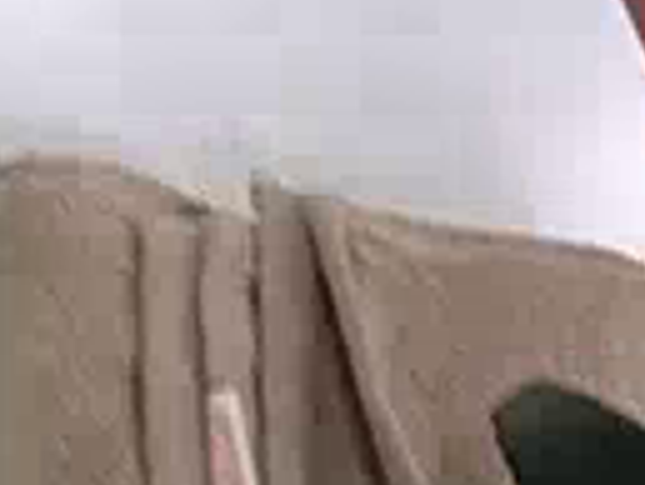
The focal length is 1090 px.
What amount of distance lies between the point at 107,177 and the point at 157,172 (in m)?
0.019

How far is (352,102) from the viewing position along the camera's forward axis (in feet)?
1.160

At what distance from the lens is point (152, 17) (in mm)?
304

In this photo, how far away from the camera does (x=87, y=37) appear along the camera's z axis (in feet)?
0.942

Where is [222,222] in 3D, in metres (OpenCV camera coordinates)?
(-0.026, -0.005, 0.294)

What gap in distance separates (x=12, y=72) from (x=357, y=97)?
0.123 m

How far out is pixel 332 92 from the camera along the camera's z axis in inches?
13.72

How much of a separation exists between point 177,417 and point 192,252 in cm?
4.3

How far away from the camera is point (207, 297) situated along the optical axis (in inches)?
11.16

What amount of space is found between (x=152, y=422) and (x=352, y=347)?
2.31 inches

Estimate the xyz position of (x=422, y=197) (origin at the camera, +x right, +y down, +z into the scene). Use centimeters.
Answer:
(3.4, -1.5, 36.6)

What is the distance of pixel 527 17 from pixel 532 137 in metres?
0.054

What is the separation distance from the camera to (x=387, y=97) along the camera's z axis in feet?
1.201

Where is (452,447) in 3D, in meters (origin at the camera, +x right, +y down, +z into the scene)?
(0.038, 0.059, 0.312)

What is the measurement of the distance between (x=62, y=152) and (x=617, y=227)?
0.258 meters

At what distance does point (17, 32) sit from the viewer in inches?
10.72

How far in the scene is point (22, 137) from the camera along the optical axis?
267 mm

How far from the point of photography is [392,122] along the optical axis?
1.201ft
